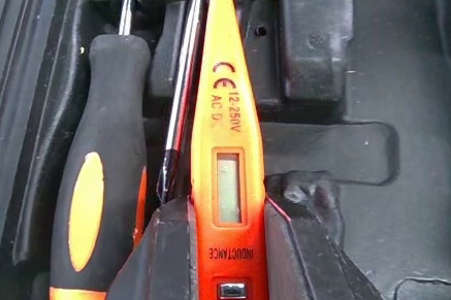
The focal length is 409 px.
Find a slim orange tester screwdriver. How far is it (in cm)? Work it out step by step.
Pixel: (227, 165)
Opposite edges: (190, 172), (263, 169)
Size in pixels = √((263 − 190)² + (172 − 169)²) = 73 px
True size ≈ 1.7 cm
Depth = focal length × true size ÷ size in pixels = 409 × 1.7 ÷ 73 = 9.5 cm
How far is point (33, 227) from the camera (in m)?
0.114
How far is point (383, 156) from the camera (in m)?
0.120
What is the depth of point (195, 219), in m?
0.084
